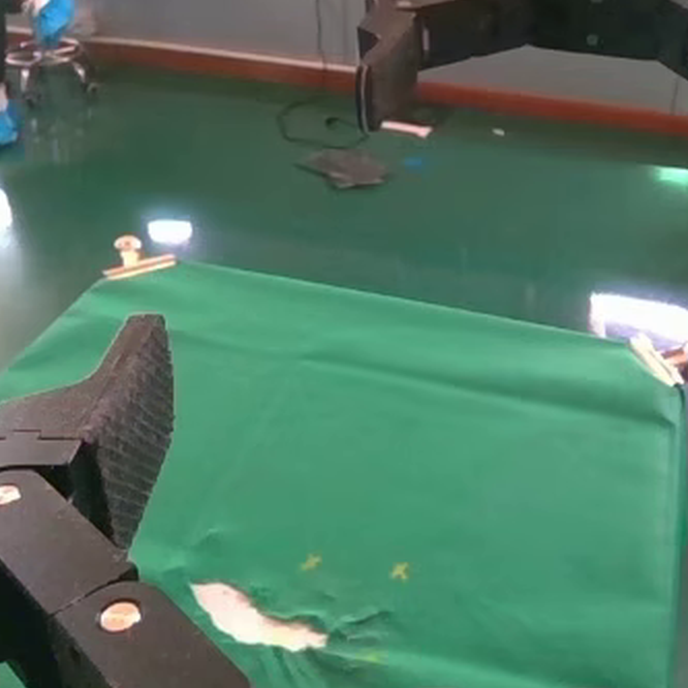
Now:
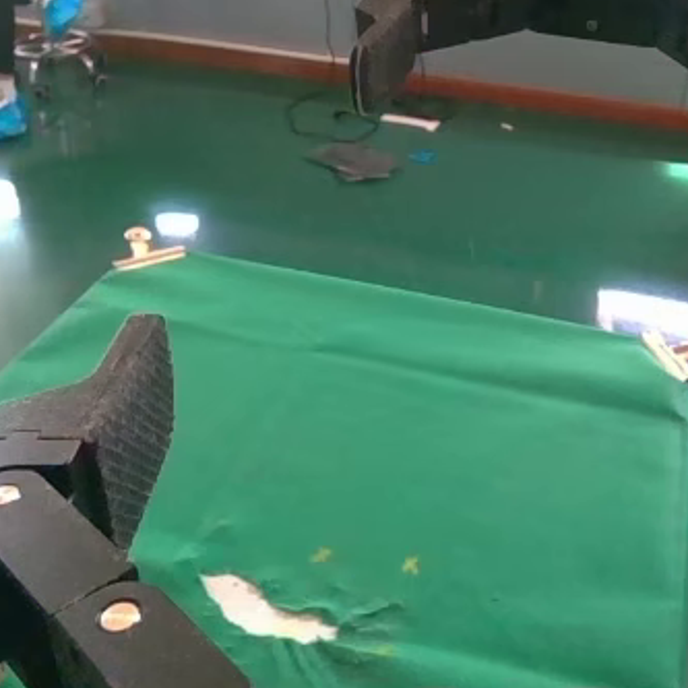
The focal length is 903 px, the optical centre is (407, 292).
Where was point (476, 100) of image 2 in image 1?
[466, 105]
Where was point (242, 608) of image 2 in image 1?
[232, 616]
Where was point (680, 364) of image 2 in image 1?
[669, 369]
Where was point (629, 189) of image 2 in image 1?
[619, 193]
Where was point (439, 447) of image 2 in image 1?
[428, 453]
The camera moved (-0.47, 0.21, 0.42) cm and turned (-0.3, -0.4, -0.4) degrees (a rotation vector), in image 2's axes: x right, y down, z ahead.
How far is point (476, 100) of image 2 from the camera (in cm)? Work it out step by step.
Same point in image 1: (466, 105)
Lens distortion: small
With the camera's turn undone = (466, 105) rotated by (0.3, 0.4, 0.4) degrees = (474, 100)
Shift in x = 474 − 476 = -2 px, too small to triangulate
Estimated depth ≈ 333.5 cm
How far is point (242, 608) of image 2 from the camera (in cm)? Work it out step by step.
Same point in image 1: (232, 616)
Lens distortion: small
With the camera's turn undone = (232, 616) rotated by (0.3, 0.4, 0.4) degrees = (237, 609)
Shift in x = 237 − 242 = -5 px, too small to triangulate
Estimated depth ≈ 59.7 cm
